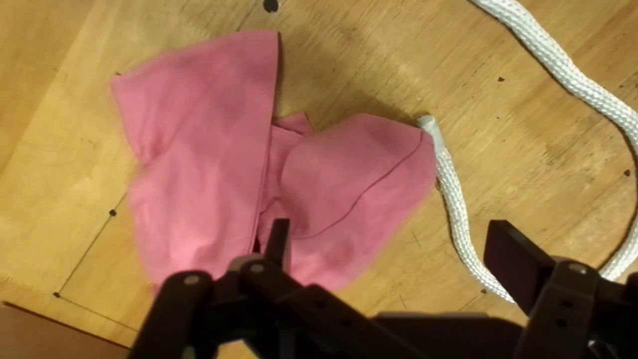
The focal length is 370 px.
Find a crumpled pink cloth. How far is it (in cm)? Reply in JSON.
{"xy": [209, 164], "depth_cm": 24.9}
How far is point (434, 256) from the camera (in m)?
0.33
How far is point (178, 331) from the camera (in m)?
0.09
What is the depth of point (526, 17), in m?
0.24
